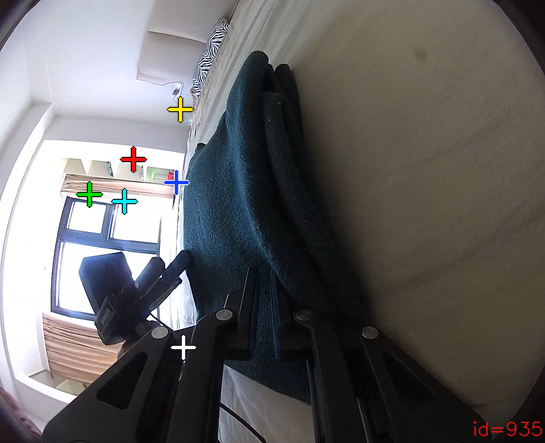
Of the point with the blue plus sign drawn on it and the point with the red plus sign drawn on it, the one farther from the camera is the point with the blue plus sign drawn on it.
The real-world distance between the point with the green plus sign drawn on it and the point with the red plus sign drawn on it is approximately 3.0 ft.
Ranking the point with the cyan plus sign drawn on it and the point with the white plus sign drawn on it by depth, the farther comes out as the point with the cyan plus sign drawn on it.
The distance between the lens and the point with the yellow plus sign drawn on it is 6.3 ft.
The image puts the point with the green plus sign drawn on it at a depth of 6.8 ft.
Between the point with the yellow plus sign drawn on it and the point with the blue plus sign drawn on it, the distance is 3.4 ft.
